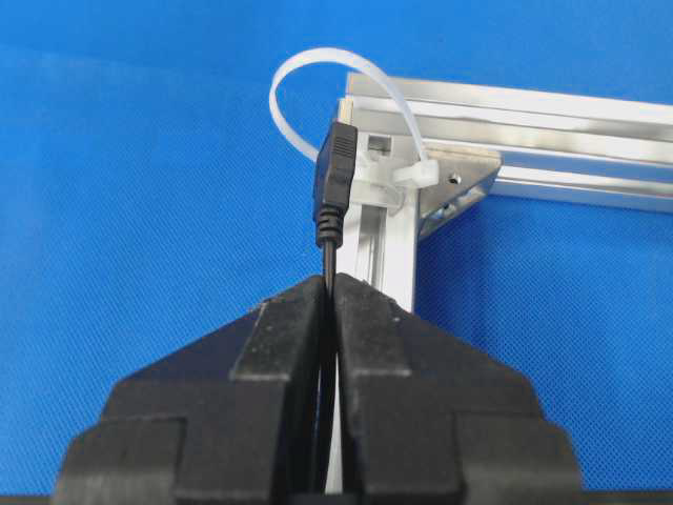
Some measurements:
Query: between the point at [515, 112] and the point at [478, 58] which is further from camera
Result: The point at [478, 58].
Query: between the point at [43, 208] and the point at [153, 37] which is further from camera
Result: The point at [153, 37].
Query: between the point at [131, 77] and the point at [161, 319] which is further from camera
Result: The point at [131, 77].
